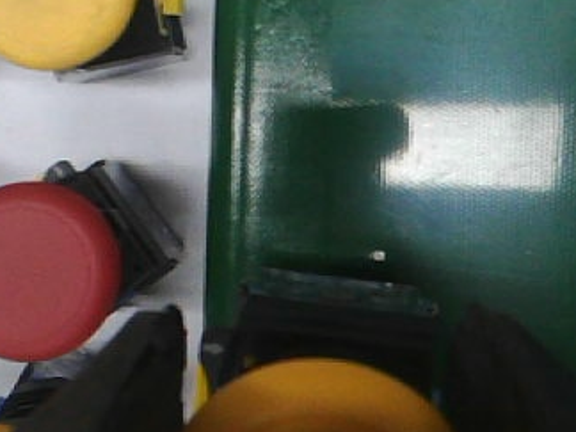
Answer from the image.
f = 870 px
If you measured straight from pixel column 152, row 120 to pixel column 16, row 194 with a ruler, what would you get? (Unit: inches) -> 3.1
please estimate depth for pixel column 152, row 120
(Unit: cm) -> 25.9
